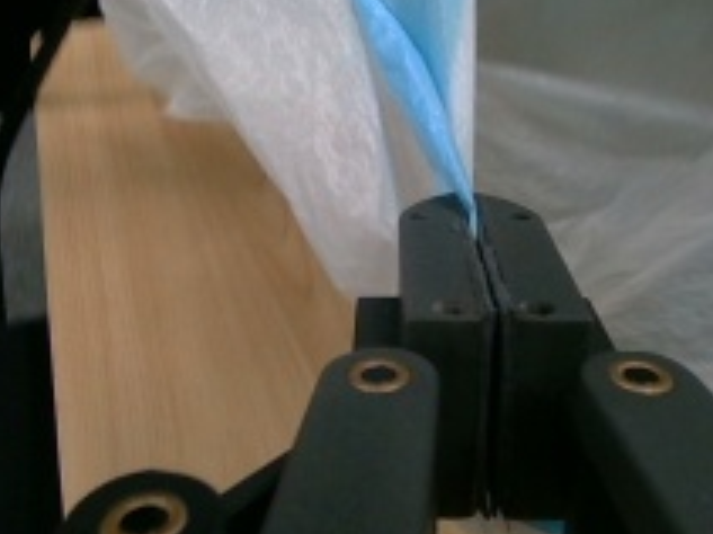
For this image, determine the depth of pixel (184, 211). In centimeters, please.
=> 35 cm or so.
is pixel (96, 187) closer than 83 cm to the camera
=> Yes.
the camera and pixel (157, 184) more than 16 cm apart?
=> Yes.
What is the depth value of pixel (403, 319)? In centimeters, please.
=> Approximately 8 cm.
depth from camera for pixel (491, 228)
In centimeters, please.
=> Looks like 10 cm.
